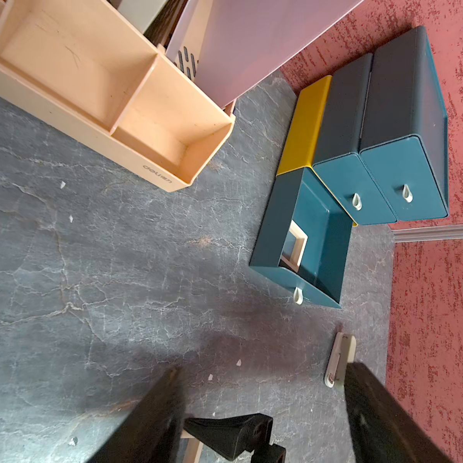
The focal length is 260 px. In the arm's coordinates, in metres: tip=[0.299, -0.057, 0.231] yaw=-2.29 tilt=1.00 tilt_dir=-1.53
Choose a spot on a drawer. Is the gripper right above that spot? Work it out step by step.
Drawer: at (396, 161)
Where the gripper would land: (88, 313)
Offset right in the picture ≈ 0.281 m
Offset up in the picture ≈ 0.168 m
Picture right, in the arm's axes = (cos(yaw), sin(yaw)) = (cos(-2.29), sin(-2.29)) = (-0.659, -0.752)
Picture up, in the arm's axes = (-sin(yaw), cos(yaw)) = (0.752, -0.659)
Move = offset right * picture right + offset up * picture up = 0.281 * (-0.659, -0.752) + 0.168 * (0.752, -0.659) = (-0.059, -0.322) m
Goal = tip + move = (0.299, -0.057) + (-0.059, -0.322) = (0.240, -0.379) m
Distance to move = sqrt((-0.059)^2 + (-0.322)^2) = 0.327 m
Lined up (within 0.02 m)? 0.327 >= 0.02, so no
